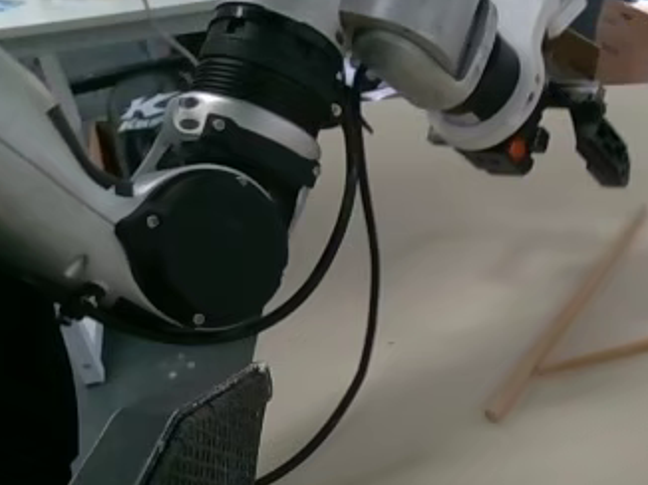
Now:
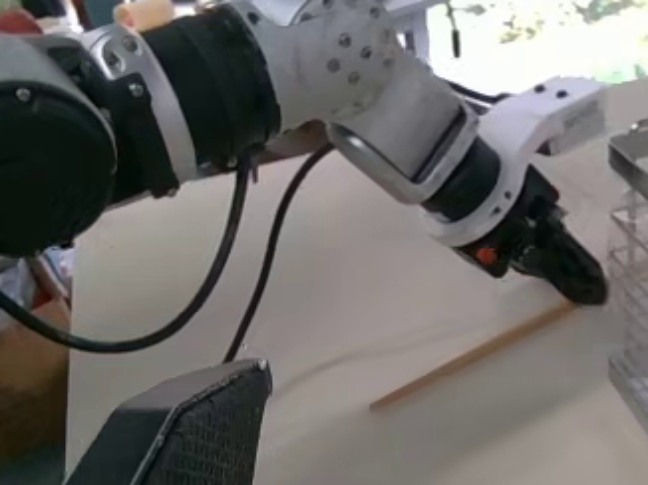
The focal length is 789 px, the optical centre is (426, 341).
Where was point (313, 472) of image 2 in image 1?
[469, 417]
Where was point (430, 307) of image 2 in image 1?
[623, 279]
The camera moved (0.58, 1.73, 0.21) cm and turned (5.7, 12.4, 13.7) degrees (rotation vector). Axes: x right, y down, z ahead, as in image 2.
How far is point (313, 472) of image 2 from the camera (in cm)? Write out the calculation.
Same point in image 1: (469, 417)
Lens distortion: small
Without the rotation = (469, 417) rotated by (-5.7, -12.4, -13.7) degrees = (325, 506)
Parallax in y = 506 − 472 = 34 px
Pixels from centre = 506 − 341 = 165 px
Depth = (focal length × move down − pixels from centre × move ahead) ÷ parallax = (789 × 1.73 − 165 × 0.21) ÷ 34 = (1364.97 − 34.65) ÷ 34 = 1330.32 ÷ 34 = 39.1 cm
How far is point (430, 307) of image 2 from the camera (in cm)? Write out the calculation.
Same point in image 1: (623, 279)
Lens distortion: small
Without the rotation = (623, 279) rotated by (-5.7, -12.4, -13.7) degrees = (439, 334)
Parallax in y = 334 − 307 = 27 px
Pixels from centre = 334 − 341 = -7 px
Depth = (focal length × move down − pixels from centre × move ahead) ÷ parallax = (789 × 1.73 − (-7) × 0.21) ÷ 27 = (1364.97 − (-1.47)) ÷ 27 = 1366.44 ÷ 27 = 50.6 cm
